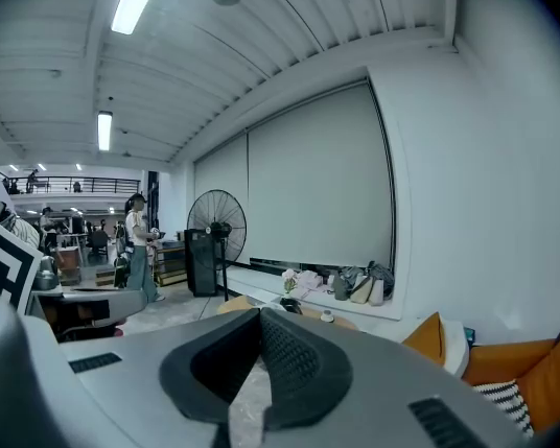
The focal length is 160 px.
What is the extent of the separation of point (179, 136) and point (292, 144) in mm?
2414

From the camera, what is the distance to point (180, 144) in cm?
293.9

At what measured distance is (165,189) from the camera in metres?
3.927

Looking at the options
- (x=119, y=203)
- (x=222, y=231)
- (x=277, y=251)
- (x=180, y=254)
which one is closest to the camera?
(x=222, y=231)

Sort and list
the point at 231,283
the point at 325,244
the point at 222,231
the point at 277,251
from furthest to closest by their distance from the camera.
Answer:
the point at 231,283 → the point at 277,251 → the point at 325,244 → the point at 222,231

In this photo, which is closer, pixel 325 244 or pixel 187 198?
pixel 325 244

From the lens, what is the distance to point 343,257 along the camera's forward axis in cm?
156.1

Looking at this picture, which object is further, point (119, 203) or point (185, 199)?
point (119, 203)

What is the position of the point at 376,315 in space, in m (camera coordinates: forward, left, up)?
(1.136, -0.852, -0.768)

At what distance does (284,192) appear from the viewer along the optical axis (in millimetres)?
1923

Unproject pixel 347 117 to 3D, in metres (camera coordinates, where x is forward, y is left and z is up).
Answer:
(1.478, -0.724, 1.128)

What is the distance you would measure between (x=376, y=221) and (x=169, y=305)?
2721 mm

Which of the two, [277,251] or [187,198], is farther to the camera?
[187,198]

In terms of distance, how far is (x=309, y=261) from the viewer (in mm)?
1762

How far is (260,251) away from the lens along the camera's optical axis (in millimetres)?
2154

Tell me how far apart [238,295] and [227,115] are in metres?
2.793

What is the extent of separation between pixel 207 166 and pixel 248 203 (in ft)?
4.737

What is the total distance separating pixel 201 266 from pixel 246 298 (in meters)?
1.287

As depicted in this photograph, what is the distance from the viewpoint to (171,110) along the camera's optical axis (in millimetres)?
1863

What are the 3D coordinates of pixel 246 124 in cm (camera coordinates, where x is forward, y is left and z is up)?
(218.2, 48.5, 152.0)

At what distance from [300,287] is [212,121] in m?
2.941

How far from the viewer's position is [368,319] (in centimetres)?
117.2

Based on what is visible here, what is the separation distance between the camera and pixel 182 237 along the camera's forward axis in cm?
312.7
